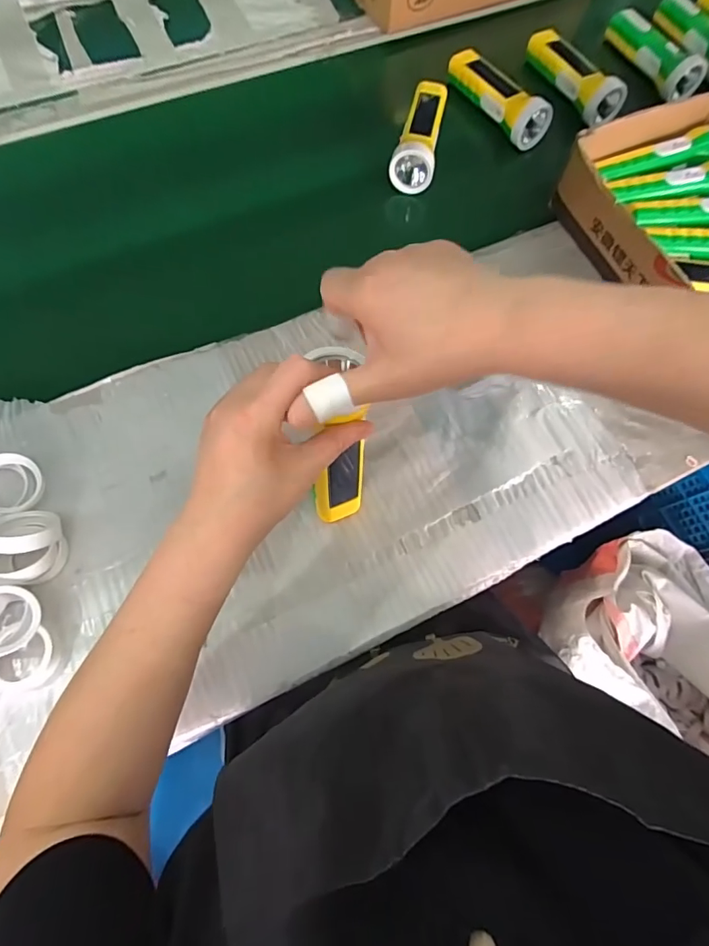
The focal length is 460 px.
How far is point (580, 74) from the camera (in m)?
0.62
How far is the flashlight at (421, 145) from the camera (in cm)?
60.0
